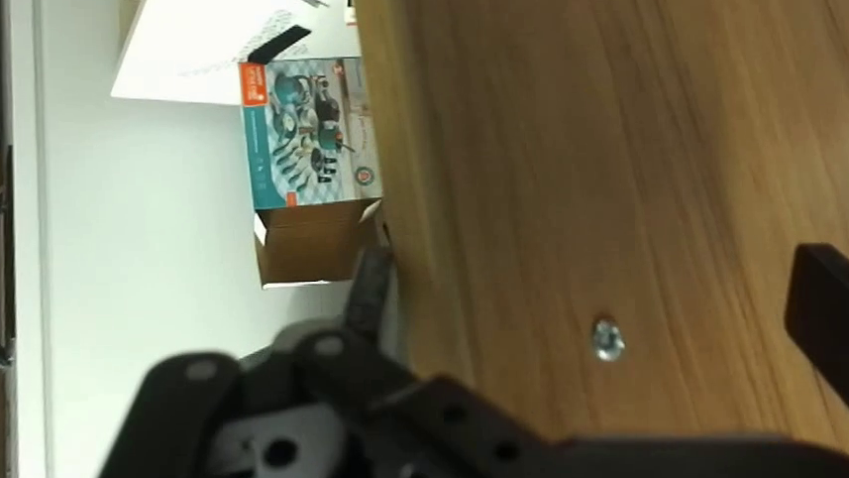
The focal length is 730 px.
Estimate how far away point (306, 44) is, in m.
1.33
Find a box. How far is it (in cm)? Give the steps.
Location: (306, 103)
Endpoints: (302, 59), (326, 281)
Size in pixels = sqrt((326 - 302)^2 + (281 - 59)^2) = 223 px
True size ≈ 42.1 cm
Distance from the camera = focal length * true size / size in pixels = 730 * 42.1 / 223 = 137.8 cm
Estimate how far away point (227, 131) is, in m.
1.55
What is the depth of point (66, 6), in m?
1.51
